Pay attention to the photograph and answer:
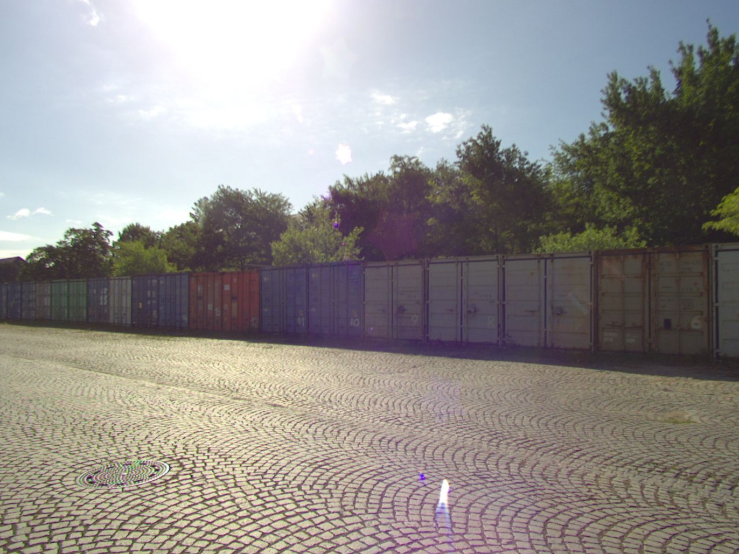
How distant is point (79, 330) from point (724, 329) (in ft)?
89.1

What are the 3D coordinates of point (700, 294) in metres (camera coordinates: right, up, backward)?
(7.29, -0.38, -12.04)

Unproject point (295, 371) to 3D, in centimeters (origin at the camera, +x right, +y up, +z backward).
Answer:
(-154, -190, -1105)

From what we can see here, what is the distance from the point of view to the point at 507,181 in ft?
112

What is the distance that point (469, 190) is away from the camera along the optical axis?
36.2 meters

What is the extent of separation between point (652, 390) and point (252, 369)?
296 inches

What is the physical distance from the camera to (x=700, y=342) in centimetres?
1196

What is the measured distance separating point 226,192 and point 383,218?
19.0 metres

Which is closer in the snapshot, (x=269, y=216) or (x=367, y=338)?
(x=367, y=338)

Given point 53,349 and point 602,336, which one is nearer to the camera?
point 602,336

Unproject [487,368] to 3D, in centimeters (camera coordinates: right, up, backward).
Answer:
(243, -184, -1113)

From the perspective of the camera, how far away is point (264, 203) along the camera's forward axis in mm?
58730

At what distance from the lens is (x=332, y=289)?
18.6 metres

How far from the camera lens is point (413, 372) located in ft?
35.0

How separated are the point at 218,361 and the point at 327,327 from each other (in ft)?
20.4

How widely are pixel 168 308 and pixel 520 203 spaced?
813 inches

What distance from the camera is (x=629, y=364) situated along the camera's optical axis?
38.2ft

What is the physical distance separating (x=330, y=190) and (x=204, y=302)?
24168 millimetres

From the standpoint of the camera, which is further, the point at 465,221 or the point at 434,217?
the point at 434,217

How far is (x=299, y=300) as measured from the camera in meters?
19.6

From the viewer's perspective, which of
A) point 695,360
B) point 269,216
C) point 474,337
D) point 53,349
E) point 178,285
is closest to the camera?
point 695,360

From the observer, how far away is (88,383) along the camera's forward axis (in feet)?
31.7

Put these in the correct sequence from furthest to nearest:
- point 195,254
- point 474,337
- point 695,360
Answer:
point 195,254 → point 474,337 → point 695,360
